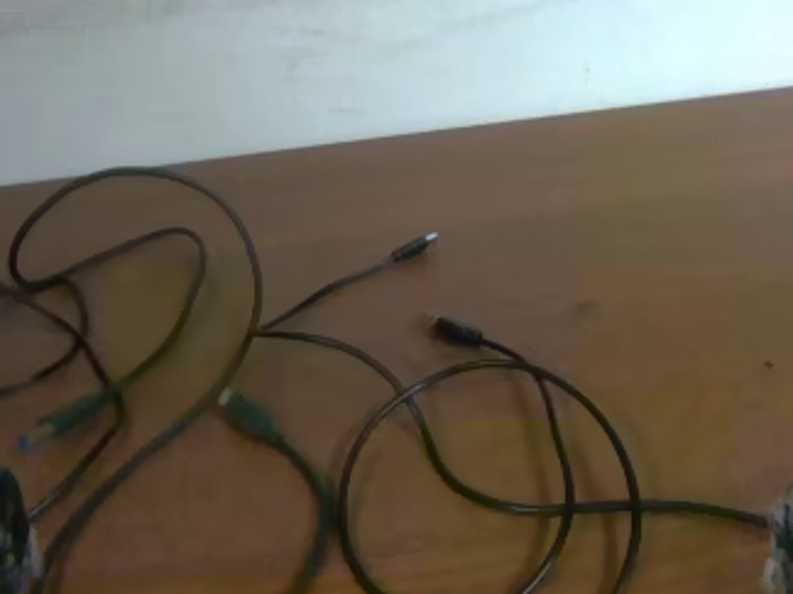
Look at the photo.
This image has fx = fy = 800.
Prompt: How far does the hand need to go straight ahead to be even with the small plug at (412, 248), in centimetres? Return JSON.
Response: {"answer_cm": 34.8}

